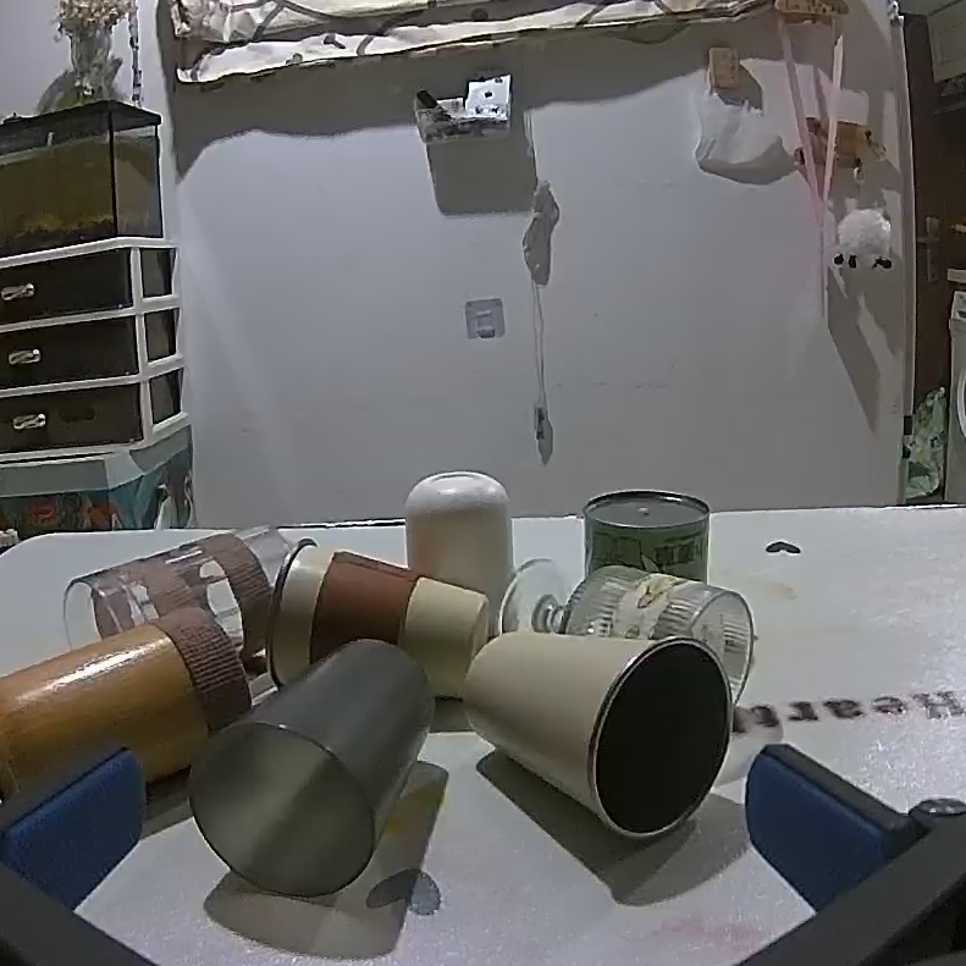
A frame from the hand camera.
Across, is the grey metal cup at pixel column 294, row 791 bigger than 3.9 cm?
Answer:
yes
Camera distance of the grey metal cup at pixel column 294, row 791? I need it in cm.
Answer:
approximately 31.9 cm
